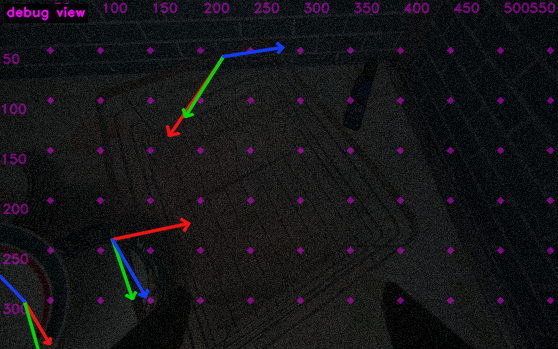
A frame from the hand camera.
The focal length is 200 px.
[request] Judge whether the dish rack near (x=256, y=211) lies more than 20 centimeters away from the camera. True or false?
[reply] True.
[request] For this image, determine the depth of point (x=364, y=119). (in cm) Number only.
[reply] 44.7
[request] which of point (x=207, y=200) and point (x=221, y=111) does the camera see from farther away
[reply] point (x=221, y=111)
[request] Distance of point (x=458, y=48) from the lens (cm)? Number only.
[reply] 40.1
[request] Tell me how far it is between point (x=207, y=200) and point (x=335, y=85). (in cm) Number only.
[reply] 39.4
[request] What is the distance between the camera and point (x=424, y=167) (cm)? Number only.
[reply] 40.3
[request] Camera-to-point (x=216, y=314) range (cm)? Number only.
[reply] 29.1
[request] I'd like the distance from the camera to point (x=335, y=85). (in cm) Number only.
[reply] 48.8
